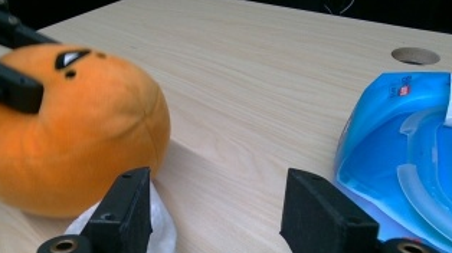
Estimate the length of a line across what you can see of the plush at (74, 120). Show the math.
Physical size: about 11.6 cm
Endpoints: (5, 202), (125, 60)
Apparent size = sqrt((125 - 5)^2 + (202 - 60)^2) = 186 px
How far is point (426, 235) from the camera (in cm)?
12.9
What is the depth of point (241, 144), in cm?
28.2
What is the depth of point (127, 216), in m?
0.071
